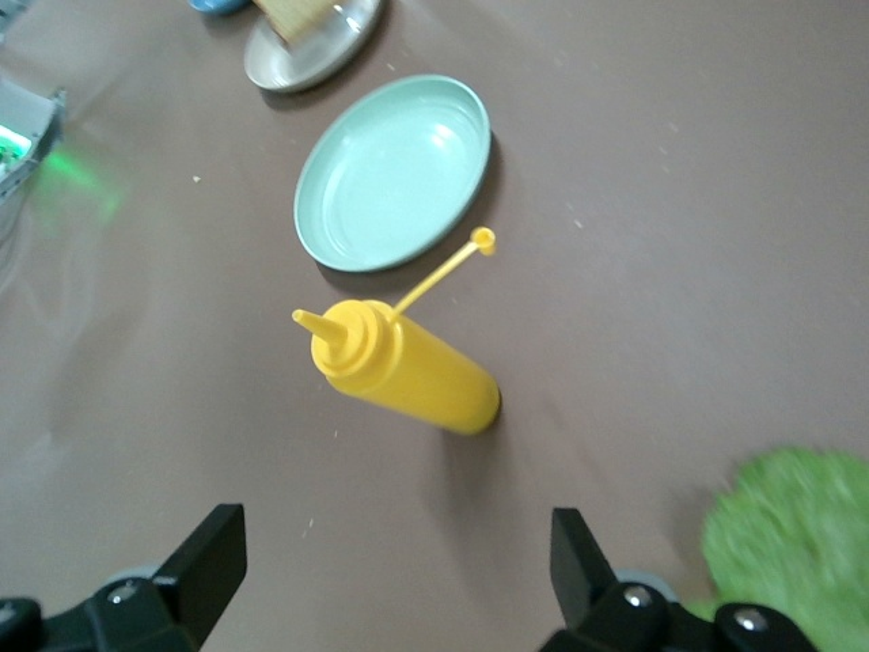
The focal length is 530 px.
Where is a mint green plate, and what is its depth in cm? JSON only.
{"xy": [390, 177], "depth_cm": 48.2}
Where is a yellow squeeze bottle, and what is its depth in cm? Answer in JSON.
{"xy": [372, 353], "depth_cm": 23.2}
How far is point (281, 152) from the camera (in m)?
0.59
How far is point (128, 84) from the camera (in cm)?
86.8
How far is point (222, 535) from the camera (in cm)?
13.4
